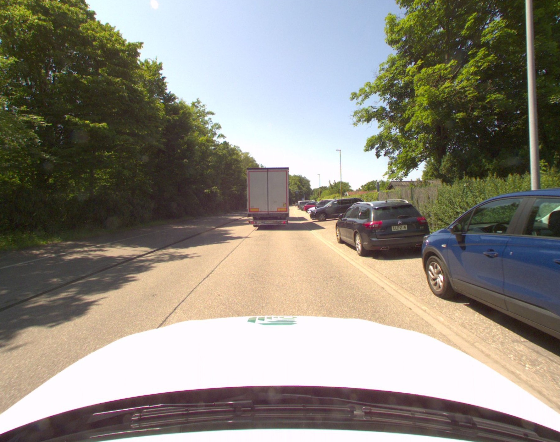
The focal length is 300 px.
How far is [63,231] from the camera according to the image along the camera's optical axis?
1532 centimetres

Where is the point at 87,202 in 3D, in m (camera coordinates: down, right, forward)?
(-1.09, -11.52, 17.72)

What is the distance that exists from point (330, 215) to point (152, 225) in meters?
13.6

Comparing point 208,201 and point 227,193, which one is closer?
point 208,201

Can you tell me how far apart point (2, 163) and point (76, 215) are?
21.6ft

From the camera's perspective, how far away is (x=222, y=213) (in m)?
46.2

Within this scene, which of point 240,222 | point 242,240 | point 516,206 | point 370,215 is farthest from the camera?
point 240,222

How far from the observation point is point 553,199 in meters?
2.99

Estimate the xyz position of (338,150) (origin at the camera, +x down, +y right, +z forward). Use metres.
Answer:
(-9.59, 7.86, 41.21)

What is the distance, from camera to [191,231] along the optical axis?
18.4 meters

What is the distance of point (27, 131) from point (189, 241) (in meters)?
7.49

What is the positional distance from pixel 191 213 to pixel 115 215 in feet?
49.2

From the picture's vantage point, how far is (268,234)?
15.5m

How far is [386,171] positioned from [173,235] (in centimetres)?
1253

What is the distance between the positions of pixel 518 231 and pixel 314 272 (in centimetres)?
406

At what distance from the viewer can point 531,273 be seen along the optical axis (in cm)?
305

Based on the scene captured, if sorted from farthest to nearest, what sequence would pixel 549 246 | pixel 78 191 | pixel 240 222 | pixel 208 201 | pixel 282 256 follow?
pixel 208 201
pixel 240 222
pixel 78 191
pixel 282 256
pixel 549 246

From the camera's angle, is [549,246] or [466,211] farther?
[466,211]

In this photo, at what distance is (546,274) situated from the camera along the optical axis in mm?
2843

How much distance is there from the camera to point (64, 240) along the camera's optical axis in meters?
12.9

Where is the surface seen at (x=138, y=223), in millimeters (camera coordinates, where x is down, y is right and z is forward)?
(155, -10236, 21619)

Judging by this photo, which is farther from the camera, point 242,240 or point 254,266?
point 242,240

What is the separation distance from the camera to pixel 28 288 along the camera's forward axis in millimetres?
6100
